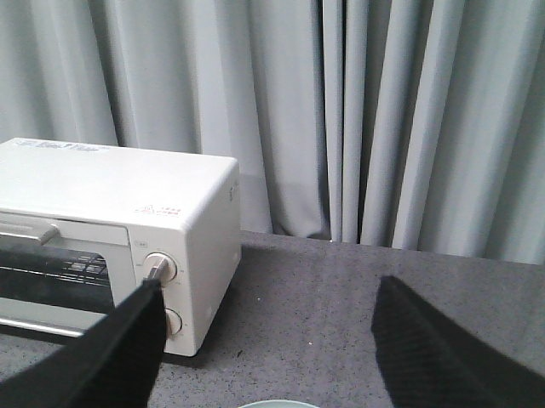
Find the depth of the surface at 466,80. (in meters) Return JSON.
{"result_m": 0.658}
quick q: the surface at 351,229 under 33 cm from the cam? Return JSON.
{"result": false}
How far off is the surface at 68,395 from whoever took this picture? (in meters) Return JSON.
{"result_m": 0.063}
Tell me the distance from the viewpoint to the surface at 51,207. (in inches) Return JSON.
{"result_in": 17.8}
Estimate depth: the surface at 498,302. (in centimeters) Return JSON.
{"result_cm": 62.0}
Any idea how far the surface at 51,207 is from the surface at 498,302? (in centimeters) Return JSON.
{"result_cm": 61.1}
